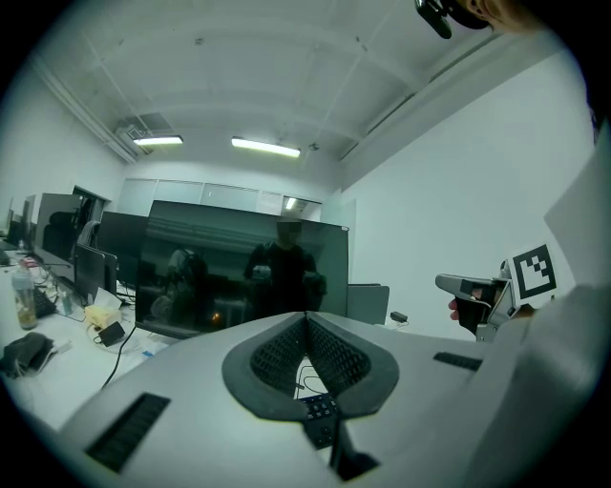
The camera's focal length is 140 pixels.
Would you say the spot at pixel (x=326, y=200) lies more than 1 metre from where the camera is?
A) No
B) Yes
B
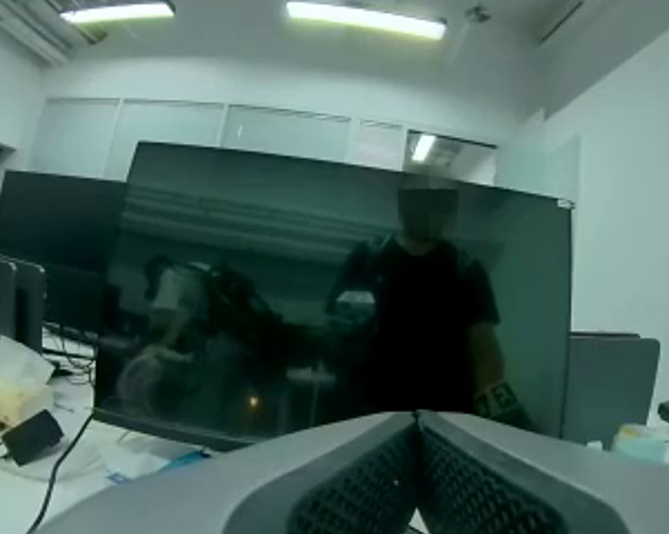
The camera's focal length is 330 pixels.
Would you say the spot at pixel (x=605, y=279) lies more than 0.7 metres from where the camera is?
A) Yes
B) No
A
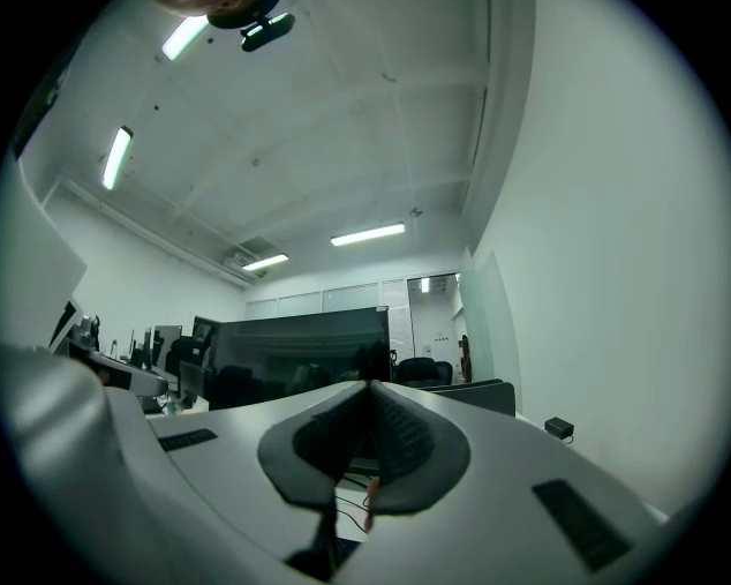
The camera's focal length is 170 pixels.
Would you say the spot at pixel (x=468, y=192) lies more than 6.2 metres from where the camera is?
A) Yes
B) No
B
